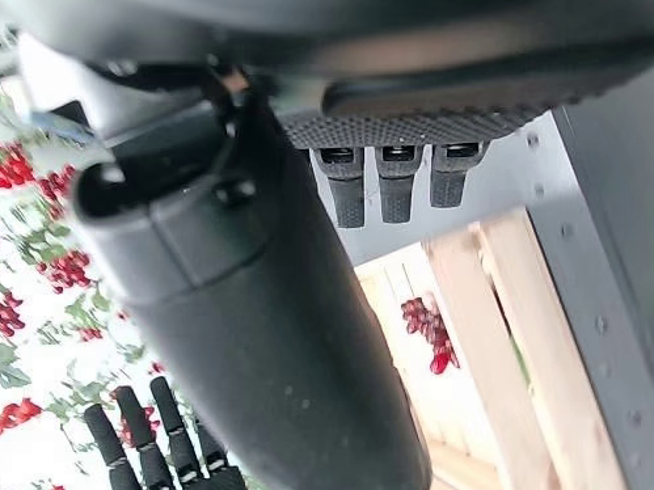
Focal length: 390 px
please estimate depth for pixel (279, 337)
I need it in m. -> ~0.068 meters
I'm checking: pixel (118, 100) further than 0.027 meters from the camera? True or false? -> True
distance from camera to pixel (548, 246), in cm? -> ~34.5 centimeters
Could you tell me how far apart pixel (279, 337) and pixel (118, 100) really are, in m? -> ~0.043 meters
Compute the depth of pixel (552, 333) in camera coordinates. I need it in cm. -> ~36.2 centimeters
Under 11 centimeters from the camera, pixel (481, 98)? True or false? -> True
